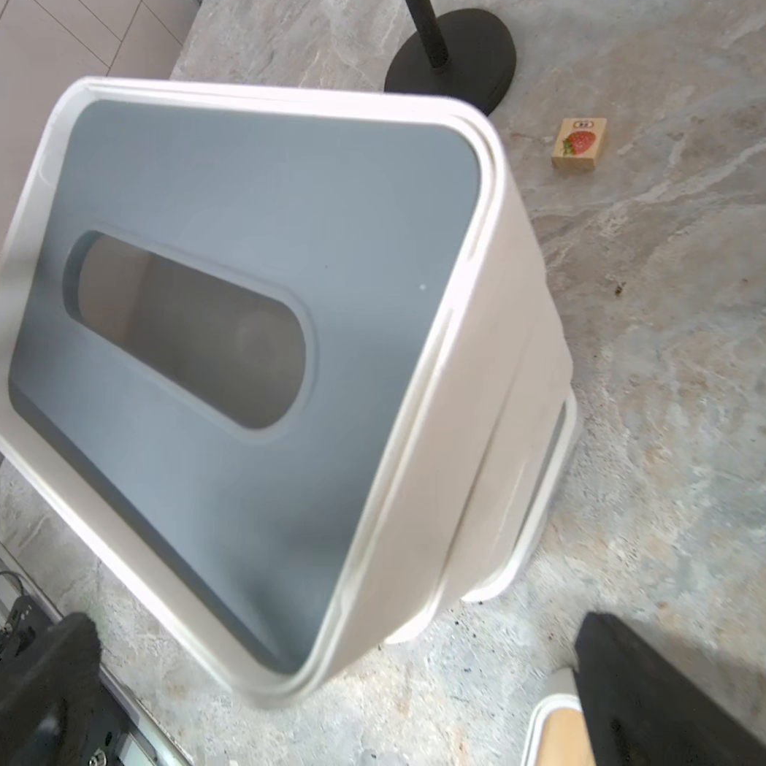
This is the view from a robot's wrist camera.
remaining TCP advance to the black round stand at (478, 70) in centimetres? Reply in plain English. Estimated 40.6 centimetres.
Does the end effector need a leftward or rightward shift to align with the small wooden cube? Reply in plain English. It's right for the small wooden cube.
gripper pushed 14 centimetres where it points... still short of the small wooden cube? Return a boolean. true
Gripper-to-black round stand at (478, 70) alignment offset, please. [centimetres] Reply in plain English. Approximately 11.5 centimetres to the right and 10.3 centimetres up.
